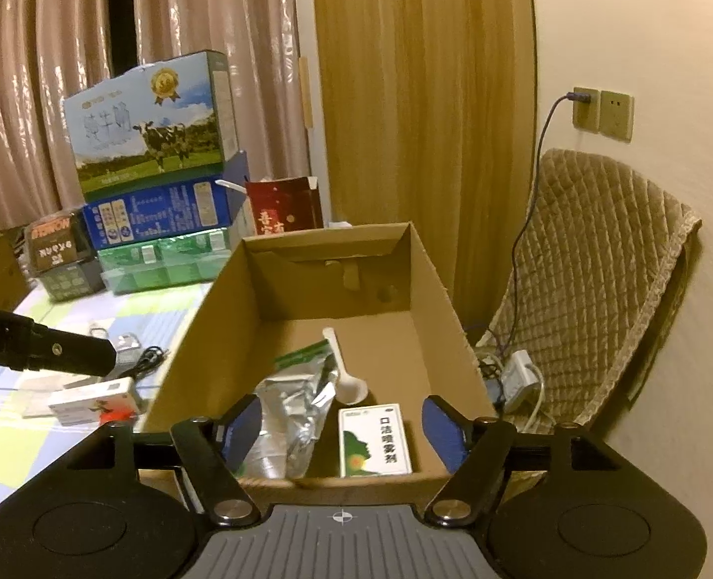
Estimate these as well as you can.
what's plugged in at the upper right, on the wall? A dark cable in a wall outlet
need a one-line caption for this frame A gripper reaches toward an open cardboard box holding a silver pouch, a white scoop and a small white box.
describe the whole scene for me A black gripper is in front of an open cardboard box with a few small items inside. To the left, a table with a pastel checked cloth holds stacked cartons, cables and other small things. Behind are shiny curtains and a wood panel, with a quilted cover over something by the wall on the right.
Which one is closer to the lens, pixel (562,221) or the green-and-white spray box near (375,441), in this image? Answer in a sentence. The green-and-white spray box near (375,441) is nearer.
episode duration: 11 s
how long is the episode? 11 s
